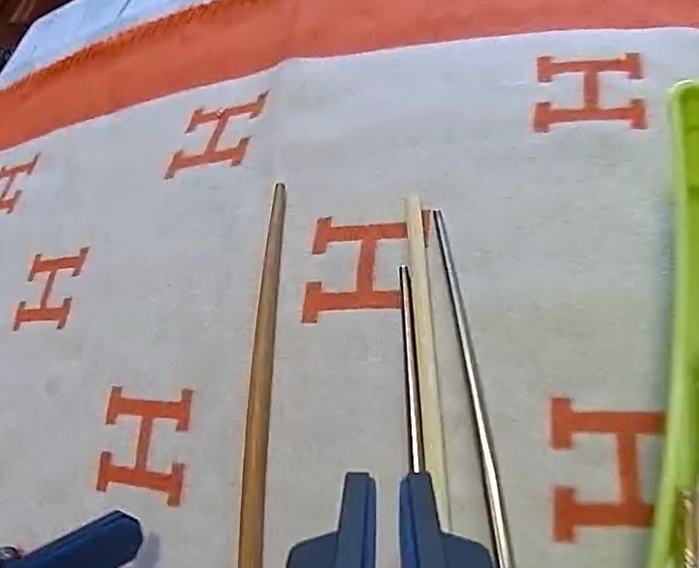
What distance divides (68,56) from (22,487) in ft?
1.06

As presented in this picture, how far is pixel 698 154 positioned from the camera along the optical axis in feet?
0.55

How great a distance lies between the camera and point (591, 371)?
6.74 inches

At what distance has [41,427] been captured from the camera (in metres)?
0.24

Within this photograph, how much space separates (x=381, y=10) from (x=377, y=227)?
0.14 meters

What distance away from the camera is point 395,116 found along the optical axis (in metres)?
0.25

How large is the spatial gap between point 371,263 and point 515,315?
56 millimetres

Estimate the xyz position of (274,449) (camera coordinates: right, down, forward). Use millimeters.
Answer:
(-26, 56, 196)

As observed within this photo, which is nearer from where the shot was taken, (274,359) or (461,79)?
(274,359)

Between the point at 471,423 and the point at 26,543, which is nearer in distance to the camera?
the point at 471,423

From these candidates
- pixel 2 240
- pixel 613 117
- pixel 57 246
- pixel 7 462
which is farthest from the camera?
pixel 2 240

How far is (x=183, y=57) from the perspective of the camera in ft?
1.09

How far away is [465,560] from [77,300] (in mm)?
236

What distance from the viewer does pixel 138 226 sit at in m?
0.27

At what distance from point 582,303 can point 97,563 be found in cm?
18.2

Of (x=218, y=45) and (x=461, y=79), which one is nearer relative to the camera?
(x=461, y=79)

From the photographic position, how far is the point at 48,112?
1.213ft

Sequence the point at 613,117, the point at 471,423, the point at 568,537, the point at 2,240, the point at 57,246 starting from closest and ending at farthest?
the point at 568,537 → the point at 471,423 → the point at 613,117 → the point at 57,246 → the point at 2,240

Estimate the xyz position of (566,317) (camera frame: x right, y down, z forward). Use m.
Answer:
(0.070, 0.010, 0.182)

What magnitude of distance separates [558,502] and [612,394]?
3.7cm

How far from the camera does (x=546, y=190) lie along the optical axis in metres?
0.20

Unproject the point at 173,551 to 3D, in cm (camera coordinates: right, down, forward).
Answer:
(-6.5, 9.5, 19.1)

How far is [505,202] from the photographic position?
20.9cm
